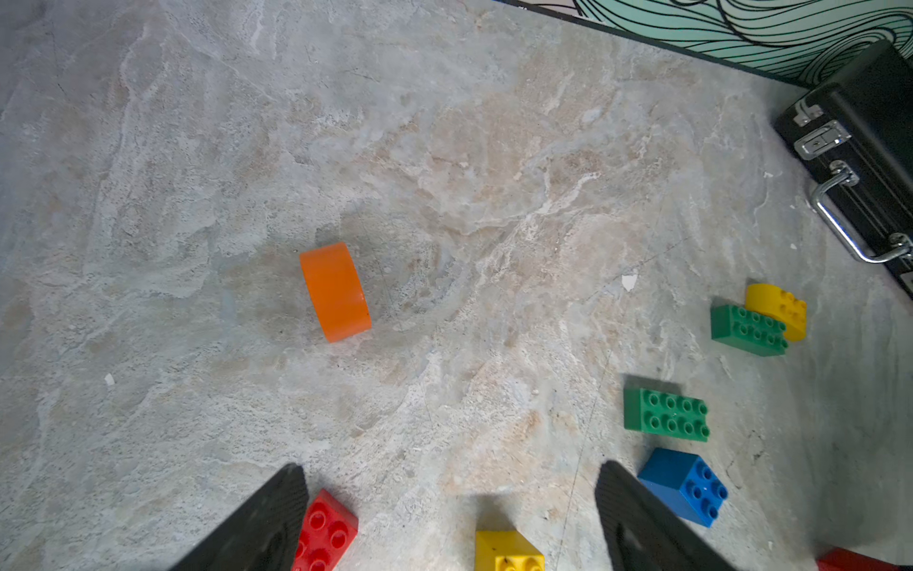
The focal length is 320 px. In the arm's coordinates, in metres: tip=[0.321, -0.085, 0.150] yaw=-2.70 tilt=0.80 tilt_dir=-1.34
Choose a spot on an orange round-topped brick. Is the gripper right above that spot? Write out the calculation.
Orange round-topped brick: pixel (335, 291)
Where the gripper would land: (407, 431)
Gap right in the picture ≈ -0.054 m
Gap up in the picture ≈ 0.081 m
Picture right, in the arm's axes = (cos(yaw), sin(yaw)) = (cos(-2.70), sin(-2.70)) = (-0.904, -0.427)
Picture up, in the arm's axes = (-sin(yaw), cos(yaw)) = (0.427, -0.904)
Move = gap right × picture right + gap up × picture up = -0.054 × (-0.904, -0.427) + 0.081 × (0.427, -0.904) = (0.083, -0.050) m
Target = tip + move = (0.321, -0.085) + (0.083, -0.050) = (0.404, -0.135) m
Distance to move = √(0.083² + (-0.050)²) = 0.097 m
Lined up (within 0.02 m)? 0.097 ≥ 0.02, so no
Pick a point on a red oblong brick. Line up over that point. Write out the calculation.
Red oblong brick: pixel (324, 531)
Where the gripper would land: (407, 431)
Gap right in the picture ≈ -0.049 m
Gap up in the picture ≈ -0.049 m
Picture right, in the arm's axes = (cos(yaw), sin(yaw)) = (cos(-2.70), sin(-2.70)) = (-0.904, -0.427)
Picture up, in the arm's axes = (-sin(yaw), cos(yaw)) = (0.427, -0.904)
Move = gap right × picture right + gap up × picture up = -0.049 × (-0.904, -0.427) + (-0.049) × (0.427, -0.904) = (0.023, 0.065) m
Target = tip + move = (0.321, -0.085) + (0.023, 0.065) = (0.344, -0.020) m
Distance to move = √(0.023² + 0.065²) = 0.069 m
Lined up already (within 0.02 m)? 0.069 ≥ 0.02, so no
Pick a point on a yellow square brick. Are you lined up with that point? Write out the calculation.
Yellow square brick: pixel (509, 551)
Where the gripper would land: (407, 431)
Gap right in the picture ≈ 0.063 m
Gap up in the picture ≈ -0.064 m
Picture right, in the arm's axes = (cos(yaw), sin(yaw)) = (cos(-2.70), sin(-2.70)) = (-0.904, -0.427)
Picture up, in the arm's axes = (-sin(yaw), cos(yaw)) = (0.427, -0.904)
Move = gap right × picture right + gap up × picture up = 0.063 × (-0.904, -0.427) + (-0.064) × (0.427, -0.904) = (-0.084, 0.031) m
Target = tip + move = (0.321, -0.085) + (-0.084, 0.031) = (0.237, -0.054) m
Distance to move = √((-0.084)² + 0.031²) = 0.090 m
Lined up (within 0.02 m)? 0.090 ≥ 0.02, so no
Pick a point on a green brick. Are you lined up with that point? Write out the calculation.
Green brick: pixel (748, 330)
Where the gripper would land: (407, 431)
Gap right in the picture ≈ 0.305 m
Gap up in the picture ≈ 0.077 m
Picture right, in the arm's axes = (cos(yaw), sin(yaw)) = (cos(-2.70), sin(-2.70)) = (-0.904, -0.427)
Picture up, in the arm's axes = (-sin(yaw), cos(yaw)) = (0.427, -0.904)
Move = gap right × picture right + gap up × picture up = 0.305 × (-0.904, -0.427) + 0.077 × (0.427, -0.904) = (-0.243, -0.200) m
Target = tip + move = (0.321, -0.085) + (-0.243, -0.200) = (0.078, -0.285) m
Distance to move = √((-0.243)² + (-0.200)²) = 0.315 m
Lined up (within 0.02 m)? 0.315 ≥ 0.02, so no
